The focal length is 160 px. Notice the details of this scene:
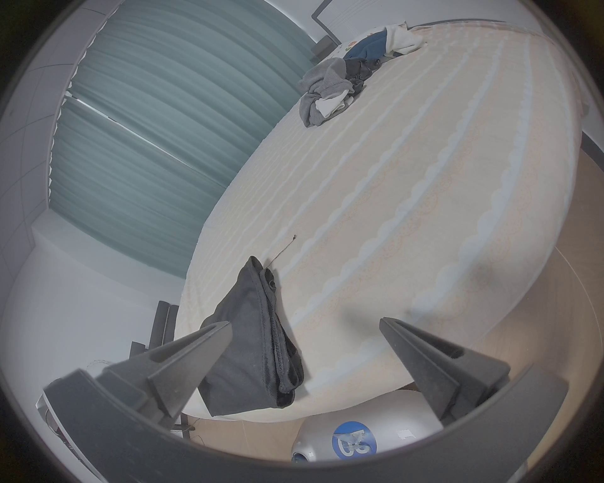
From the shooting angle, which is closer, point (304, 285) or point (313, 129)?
point (304, 285)

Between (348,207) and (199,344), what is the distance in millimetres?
207

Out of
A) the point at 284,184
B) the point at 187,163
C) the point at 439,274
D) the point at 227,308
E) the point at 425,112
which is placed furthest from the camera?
the point at 187,163

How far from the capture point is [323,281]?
0.187 meters

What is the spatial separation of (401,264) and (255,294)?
0.205 metres

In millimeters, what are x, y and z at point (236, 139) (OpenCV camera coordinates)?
(-626, -974, 1339)

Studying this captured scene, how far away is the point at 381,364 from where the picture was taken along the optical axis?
10.8 cm

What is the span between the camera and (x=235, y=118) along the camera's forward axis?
3.978 ft

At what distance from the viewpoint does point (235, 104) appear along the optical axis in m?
1.133

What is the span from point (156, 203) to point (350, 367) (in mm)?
2162

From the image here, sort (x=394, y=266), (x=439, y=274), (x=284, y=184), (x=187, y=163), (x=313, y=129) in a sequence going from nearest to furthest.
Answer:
(x=439, y=274) → (x=394, y=266) → (x=284, y=184) → (x=313, y=129) → (x=187, y=163)

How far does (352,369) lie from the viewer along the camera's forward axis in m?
0.121

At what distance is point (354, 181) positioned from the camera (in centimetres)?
22.1

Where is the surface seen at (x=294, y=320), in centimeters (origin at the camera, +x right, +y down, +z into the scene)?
(-0.9, 9.7, 19.0)

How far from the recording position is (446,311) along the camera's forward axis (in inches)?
3.61

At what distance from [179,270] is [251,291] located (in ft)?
8.153

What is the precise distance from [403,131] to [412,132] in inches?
0.64

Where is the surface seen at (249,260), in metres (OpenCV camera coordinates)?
(-0.090, 0.032, 0.276)

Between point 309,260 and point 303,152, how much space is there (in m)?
0.321

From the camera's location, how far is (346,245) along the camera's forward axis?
186mm

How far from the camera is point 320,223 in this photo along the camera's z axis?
0.776 feet

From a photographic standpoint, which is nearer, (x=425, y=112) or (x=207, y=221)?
(x=425, y=112)

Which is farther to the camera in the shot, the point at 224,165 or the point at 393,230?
the point at 224,165
